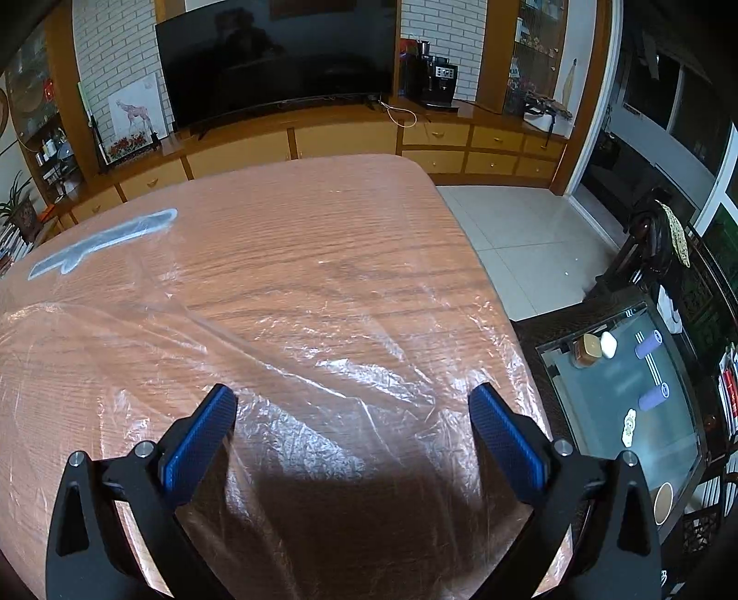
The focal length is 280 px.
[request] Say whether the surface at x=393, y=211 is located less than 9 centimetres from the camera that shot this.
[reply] No.
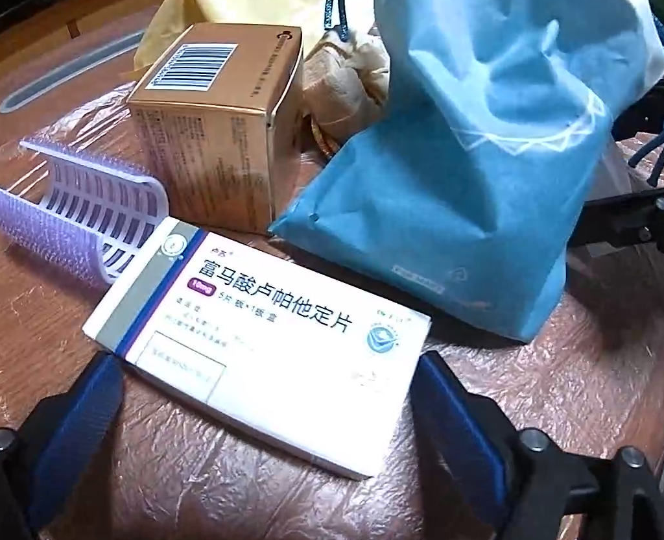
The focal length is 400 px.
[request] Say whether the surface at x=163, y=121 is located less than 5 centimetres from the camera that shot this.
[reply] No.
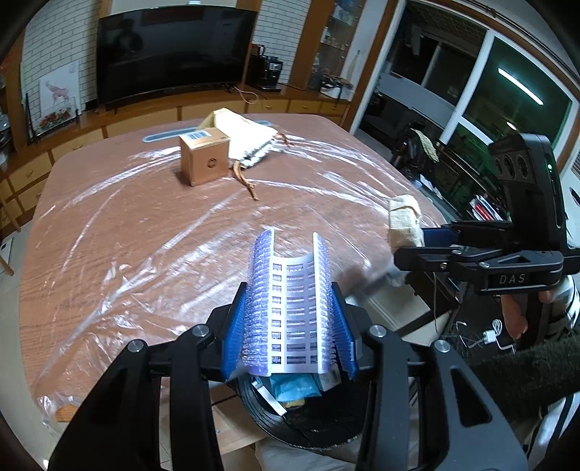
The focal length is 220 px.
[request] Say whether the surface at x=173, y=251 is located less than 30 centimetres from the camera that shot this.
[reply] Yes.
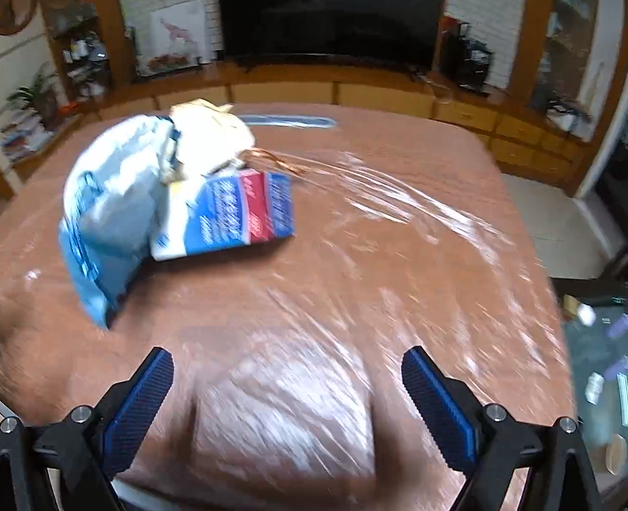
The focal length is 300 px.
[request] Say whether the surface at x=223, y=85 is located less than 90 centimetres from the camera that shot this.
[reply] No.
